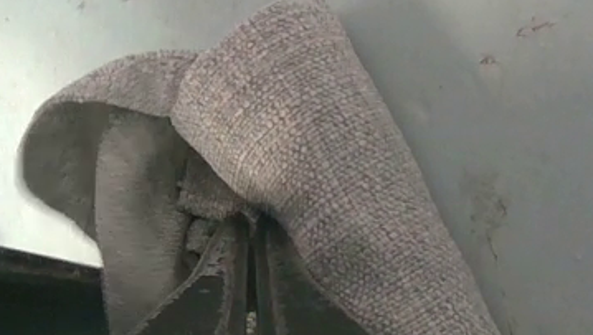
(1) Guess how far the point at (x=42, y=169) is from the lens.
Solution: around 6 inches
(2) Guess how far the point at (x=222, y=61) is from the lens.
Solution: around 5 inches
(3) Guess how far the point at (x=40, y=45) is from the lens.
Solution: around 10 inches
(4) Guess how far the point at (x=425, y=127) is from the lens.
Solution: around 5 inches
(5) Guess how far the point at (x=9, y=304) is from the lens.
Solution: around 5 inches
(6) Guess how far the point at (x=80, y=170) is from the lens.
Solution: around 6 inches
